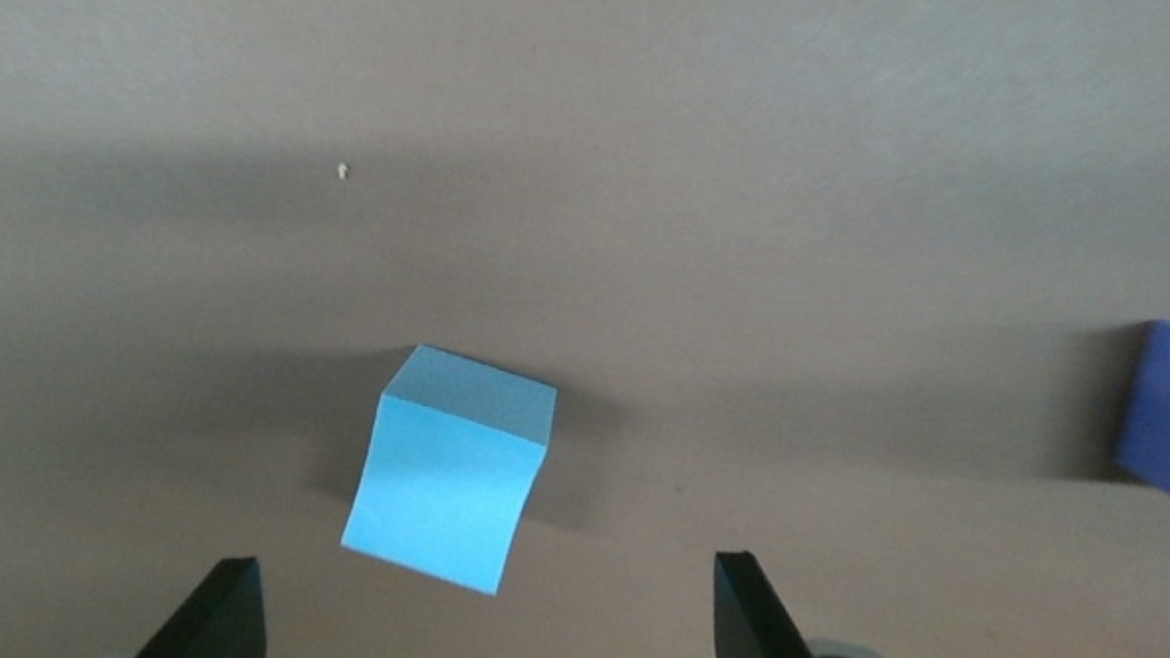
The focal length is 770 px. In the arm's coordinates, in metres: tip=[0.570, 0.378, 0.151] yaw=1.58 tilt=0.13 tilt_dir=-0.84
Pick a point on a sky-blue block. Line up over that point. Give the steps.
Sky-blue block: pixel (463, 427)
Going straight down, the gripper lands at: (547, 358)
Offset right in the image ~ -0.023 m
Offset up in the image ~ -0.003 m
Image right, in the arm's axes = (cos(yaw), sin(yaw)) = (cos(1.58), sin(1.58)) = (-0.009, 1.000)
Image up, in the arm's axes = (-sin(yaw), cos(yaw)) = (-1.000, -0.009)
Move = offset right * image right + offset up * image up = -0.023 * (-0.009, 1.000) + (-0.003) * (-1.000, -0.009) = (0.003, -0.023) m
Goal = tip + move = (0.570, 0.378) + (0.003, -0.023) = (0.573, 0.355) m
Distance to move = sqrt(0.003**2 + (-0.023)**2) = 0.023 m
Already lined up (within 0.02 m)? 0.023 >= 0.02, so no
